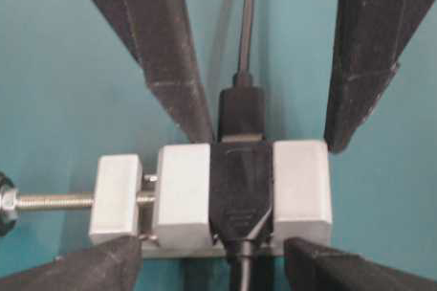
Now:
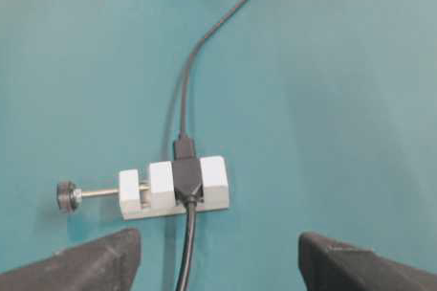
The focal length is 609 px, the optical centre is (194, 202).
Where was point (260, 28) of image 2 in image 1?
out of view
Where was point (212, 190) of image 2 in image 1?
[295, 225]
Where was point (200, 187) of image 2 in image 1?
[267, 218]
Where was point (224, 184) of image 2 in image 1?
[323, 217]
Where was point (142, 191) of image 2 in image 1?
[141, 209]
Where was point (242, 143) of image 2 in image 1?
hidden
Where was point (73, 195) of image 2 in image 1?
out of view
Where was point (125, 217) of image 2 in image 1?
hidden
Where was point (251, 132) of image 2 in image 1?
hidden
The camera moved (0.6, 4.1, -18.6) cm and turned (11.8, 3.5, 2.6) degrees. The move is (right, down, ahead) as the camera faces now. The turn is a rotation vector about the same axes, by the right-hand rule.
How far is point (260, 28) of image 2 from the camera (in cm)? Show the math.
In image 1: out of view, so can't triangulate
Depth ~ 46.6 cm
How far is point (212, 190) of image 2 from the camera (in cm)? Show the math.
In image 1: (295, 225)
Lens distortion: small
With the camera's turn undone = (295, 225) rotated by (-11.8, -3.5, -2.6) degrees = (263, 349)
Parallax in y = 349 - 190 = 159 px
Pixels from centre = 349 - 202 = 147 px
Depth = (focal length * move down - pixels from centre * move ahead) / parallax = (609 * 4.1 - 147 * (-18.6)) / 159 = (2496.9 - (-2734.2)) / 159 = 5231.1 / 159 = 32.9 cm
